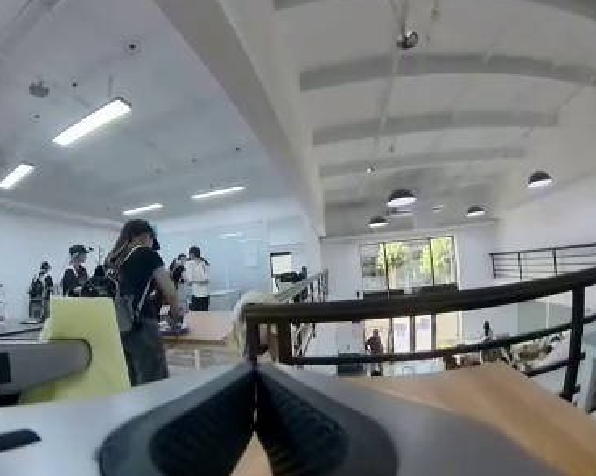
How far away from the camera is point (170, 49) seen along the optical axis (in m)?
2.13

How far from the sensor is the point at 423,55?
2.76 metres

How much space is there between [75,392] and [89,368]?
0.071 ft

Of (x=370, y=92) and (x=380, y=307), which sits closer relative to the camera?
(x=380, y=307)

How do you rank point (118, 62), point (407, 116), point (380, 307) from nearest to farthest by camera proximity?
point (380, 307), point (118, 62), point (407, 116)

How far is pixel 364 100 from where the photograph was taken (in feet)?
12.19

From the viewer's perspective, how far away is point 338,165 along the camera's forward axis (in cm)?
563.3

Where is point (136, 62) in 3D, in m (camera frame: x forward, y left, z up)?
(2.131, 1.807, 2.132)

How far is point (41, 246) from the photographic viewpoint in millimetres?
3575

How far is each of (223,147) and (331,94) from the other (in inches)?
90.47

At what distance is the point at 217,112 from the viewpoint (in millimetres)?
3484

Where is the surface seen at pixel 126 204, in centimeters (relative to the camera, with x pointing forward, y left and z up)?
(556.2, 458.0, 97.3)

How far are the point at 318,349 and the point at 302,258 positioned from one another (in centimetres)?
287.5

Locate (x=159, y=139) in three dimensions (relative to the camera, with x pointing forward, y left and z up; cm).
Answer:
(381.0, 246.1, 183.7)

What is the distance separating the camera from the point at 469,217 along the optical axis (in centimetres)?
607.7

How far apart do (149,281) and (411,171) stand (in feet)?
20.35

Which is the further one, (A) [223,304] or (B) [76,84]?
(A) [223,304]

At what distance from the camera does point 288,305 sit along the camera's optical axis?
978 mm

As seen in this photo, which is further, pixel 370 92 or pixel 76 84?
pixel 370 92

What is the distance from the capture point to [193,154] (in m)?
4.57

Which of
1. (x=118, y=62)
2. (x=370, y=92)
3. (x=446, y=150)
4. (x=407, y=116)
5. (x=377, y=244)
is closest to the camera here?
(x=118, y=62)

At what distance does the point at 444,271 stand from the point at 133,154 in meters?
7.87

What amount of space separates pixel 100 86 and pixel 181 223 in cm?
394.0
